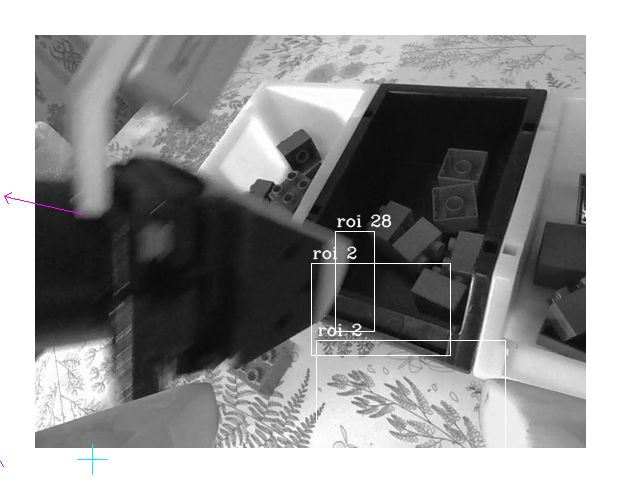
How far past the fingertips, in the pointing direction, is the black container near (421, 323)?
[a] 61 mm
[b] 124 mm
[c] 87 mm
[b]
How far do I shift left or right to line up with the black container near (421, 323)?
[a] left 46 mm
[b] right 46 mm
[b]
